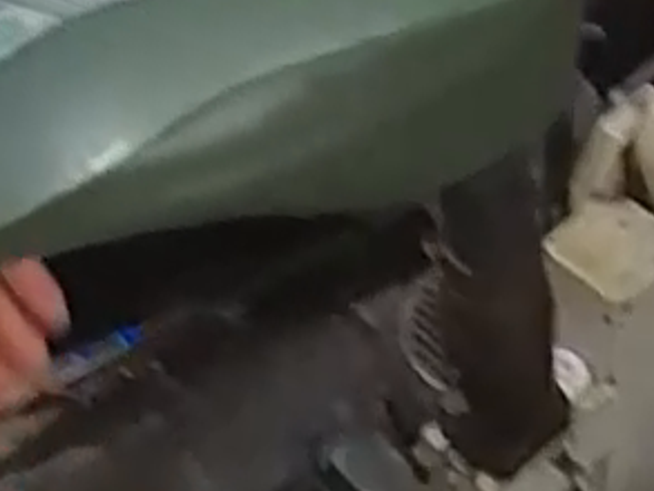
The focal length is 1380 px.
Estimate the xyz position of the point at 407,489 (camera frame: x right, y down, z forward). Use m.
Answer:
(0.064, 0.194, 1.096)

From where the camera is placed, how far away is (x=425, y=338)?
1.091m

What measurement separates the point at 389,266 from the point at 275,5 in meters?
1.035

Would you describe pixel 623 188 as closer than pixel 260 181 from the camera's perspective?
No

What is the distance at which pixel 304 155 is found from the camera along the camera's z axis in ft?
1.777

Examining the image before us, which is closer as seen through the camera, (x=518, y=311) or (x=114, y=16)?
(x=114, y=16)

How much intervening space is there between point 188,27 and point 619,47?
58.2 centimetres

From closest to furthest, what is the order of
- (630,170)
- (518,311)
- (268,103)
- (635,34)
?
(268,103) → (518,311) → (630,170) → (635,34)

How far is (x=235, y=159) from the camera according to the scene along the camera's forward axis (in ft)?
1.745

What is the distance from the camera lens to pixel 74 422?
1.610 meters

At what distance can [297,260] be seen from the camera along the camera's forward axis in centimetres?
161.6

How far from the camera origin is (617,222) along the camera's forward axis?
776 mm

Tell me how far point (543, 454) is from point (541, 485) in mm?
23

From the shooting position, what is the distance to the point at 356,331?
1695 millimetres

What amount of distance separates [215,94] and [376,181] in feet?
0.262

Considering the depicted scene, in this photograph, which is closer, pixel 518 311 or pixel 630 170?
pixel 518 311

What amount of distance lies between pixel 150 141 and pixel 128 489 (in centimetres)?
115.0

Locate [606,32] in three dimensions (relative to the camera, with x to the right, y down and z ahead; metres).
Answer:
(0.216, -0.165, 1.051)

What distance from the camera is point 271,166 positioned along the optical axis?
21.32 inches

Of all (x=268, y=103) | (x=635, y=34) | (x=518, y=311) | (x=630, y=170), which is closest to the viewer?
(x=268, y=103)

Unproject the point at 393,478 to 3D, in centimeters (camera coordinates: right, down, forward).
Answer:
(5.4, 18.8, 111.5)

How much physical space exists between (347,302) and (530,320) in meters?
0.951

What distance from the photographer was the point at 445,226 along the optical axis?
657 mm
